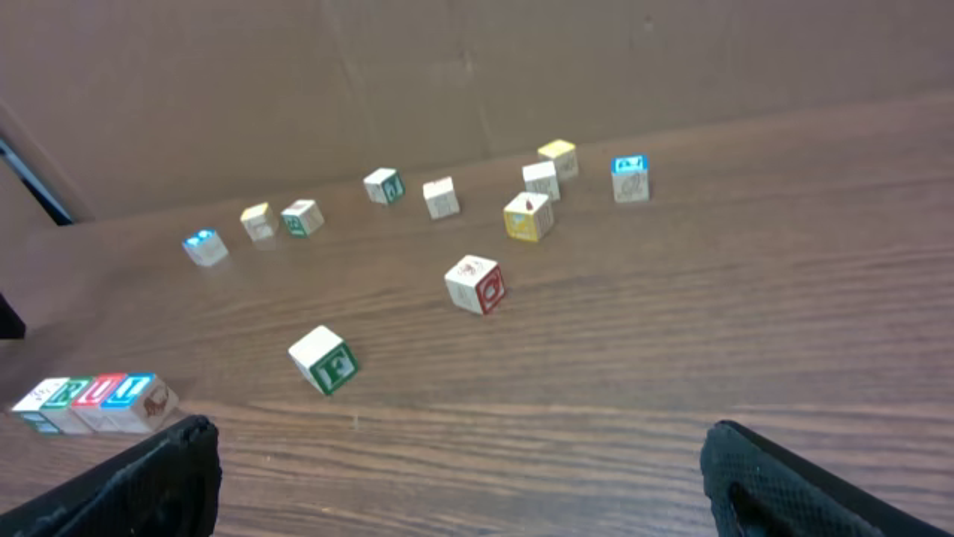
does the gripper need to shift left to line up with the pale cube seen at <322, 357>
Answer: yes
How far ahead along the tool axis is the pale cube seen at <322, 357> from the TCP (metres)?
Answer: 0.193m
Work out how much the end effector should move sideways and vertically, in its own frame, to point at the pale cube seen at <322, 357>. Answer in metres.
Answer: 0.101m left / 0.116m down
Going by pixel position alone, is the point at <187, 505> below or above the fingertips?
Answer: below
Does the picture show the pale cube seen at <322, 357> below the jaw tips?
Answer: no
